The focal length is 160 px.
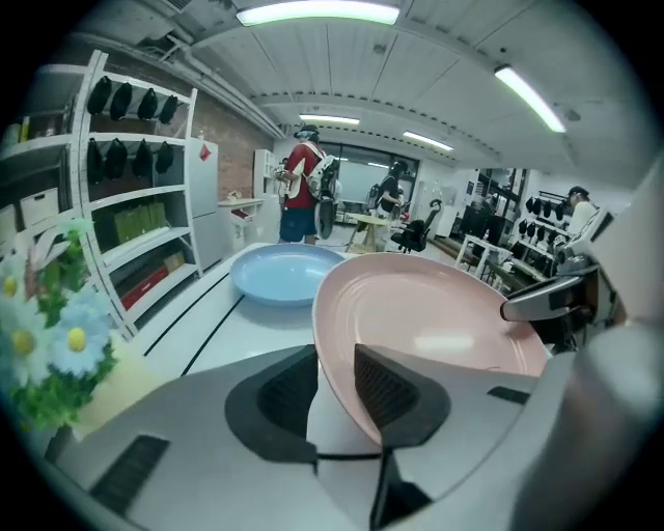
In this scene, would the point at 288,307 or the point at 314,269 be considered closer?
the point at 288,307

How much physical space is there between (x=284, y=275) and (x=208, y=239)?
6.473ft

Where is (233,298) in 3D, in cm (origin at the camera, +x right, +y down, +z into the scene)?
(-18.6, 5.7, 25.8)

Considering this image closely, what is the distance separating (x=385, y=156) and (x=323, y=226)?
4380 mm

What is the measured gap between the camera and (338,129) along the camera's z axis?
386.2 cm

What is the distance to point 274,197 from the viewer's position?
120.23 inches

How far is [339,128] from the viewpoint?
147.07 inches

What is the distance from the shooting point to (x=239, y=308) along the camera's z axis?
0.239 metres

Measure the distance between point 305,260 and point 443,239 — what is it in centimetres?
583.1

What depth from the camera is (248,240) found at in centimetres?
281.8

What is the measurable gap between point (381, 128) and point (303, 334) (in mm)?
5039

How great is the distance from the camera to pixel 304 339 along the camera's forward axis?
0.209m

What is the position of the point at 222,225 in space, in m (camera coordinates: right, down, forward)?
(-1.752, -0.655, 2.102)

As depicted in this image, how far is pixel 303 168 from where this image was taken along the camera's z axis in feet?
4.624

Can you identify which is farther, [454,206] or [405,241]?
[454,206]

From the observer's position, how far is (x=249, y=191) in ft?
11.264

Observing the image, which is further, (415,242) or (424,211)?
(424,211)
